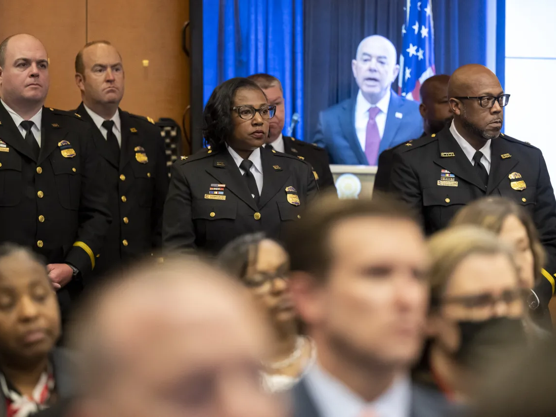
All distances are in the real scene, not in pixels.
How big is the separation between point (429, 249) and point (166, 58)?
716 centimetres

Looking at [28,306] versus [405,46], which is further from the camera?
[405,46]

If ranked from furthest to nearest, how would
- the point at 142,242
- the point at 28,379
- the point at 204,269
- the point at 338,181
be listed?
the point at 338,181 → the point at 142,242 → the point at 28,379 → the point at 204,269

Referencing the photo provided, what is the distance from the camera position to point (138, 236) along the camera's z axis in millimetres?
7884

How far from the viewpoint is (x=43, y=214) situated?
6.69 metres

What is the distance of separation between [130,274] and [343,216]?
765mm

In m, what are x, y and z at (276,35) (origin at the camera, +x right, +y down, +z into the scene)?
(-0.01, -1.11, 9.77)

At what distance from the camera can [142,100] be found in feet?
32.8

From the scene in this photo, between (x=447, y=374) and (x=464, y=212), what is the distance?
1220 millimetres

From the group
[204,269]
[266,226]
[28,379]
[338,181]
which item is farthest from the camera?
[338,181]

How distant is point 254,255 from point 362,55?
633 cm

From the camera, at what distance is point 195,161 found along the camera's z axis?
259 inches

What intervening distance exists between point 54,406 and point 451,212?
4709mm

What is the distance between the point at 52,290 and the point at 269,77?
4.81 metres

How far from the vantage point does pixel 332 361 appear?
7.37 ft

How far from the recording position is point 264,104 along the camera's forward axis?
6.51 meters

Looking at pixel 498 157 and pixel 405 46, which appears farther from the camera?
pixel 405 46

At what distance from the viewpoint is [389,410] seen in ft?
7.15

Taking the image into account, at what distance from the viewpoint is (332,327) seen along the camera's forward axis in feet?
7.39

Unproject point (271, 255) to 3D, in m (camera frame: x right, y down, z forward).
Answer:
(-0.02, 0.12, 3.72)

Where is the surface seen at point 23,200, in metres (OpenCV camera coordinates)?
(-1.12, -0.03, 6.64)

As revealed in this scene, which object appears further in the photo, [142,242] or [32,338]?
[142,242]

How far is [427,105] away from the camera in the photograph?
940 centimetres
